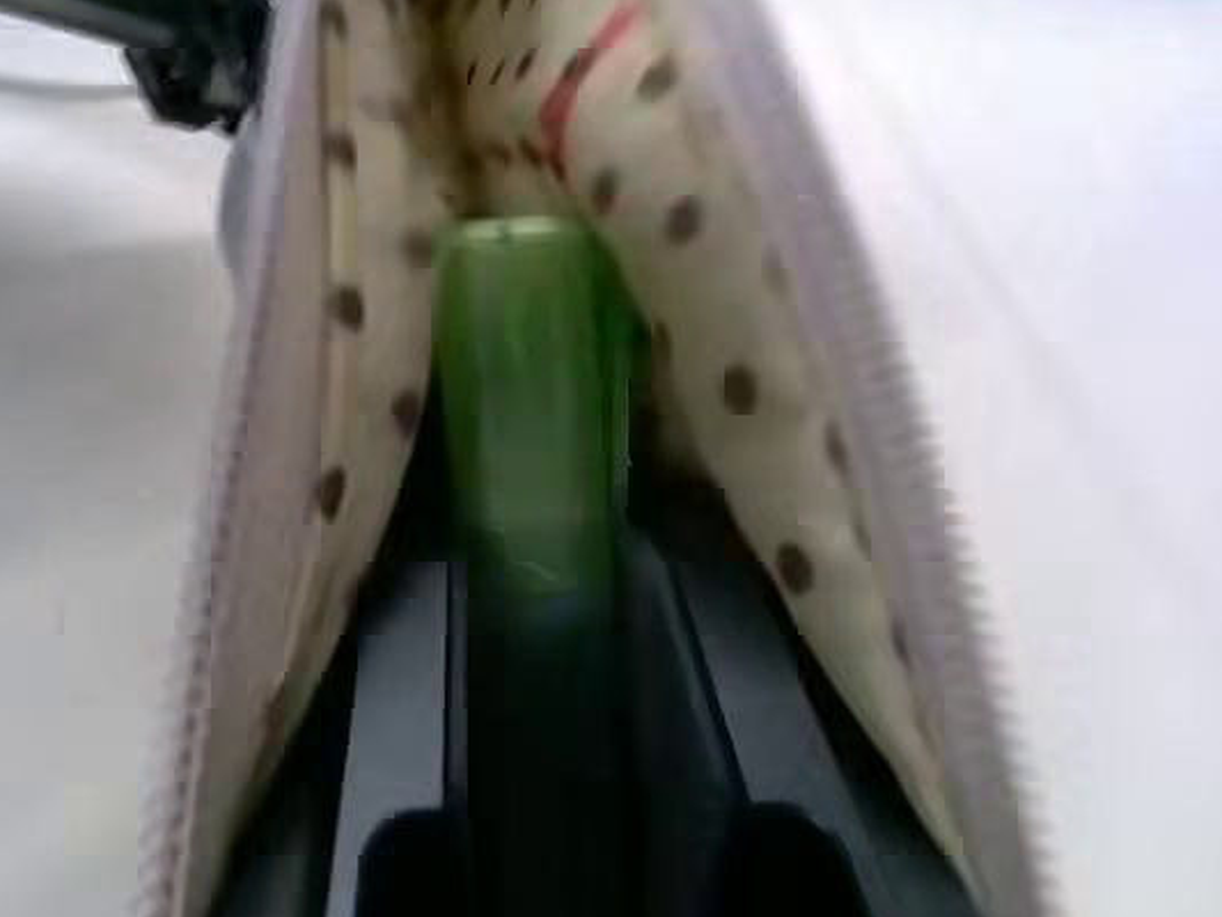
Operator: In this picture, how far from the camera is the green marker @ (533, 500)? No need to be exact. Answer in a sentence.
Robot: Along the camera's viewing axis, the green marker @ (533, 500) is 3in out.
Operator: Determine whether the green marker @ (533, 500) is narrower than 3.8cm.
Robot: Yes
